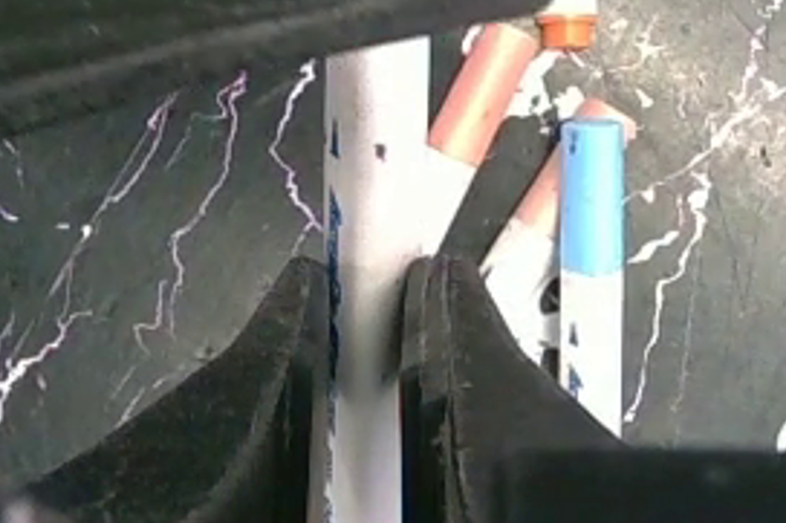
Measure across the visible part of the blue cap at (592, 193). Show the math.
Actual size ≈ 3.0 cm
Endpoints: (592, 119), (592, 273)
Size in pixels = 273 - 119 = 154 px
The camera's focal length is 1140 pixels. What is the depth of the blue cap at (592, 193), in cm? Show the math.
Depth = focal length * actual size / size in pixels = 1140 * 3.0 / 154 = 22.2 cm
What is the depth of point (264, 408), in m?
0.091
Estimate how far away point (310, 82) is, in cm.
24.9
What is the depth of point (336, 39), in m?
0.084
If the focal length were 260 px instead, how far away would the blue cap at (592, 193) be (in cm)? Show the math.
Depth = focal length * actual size / size in pixels = 260 * 3.0 / 154 = 5.1 cm
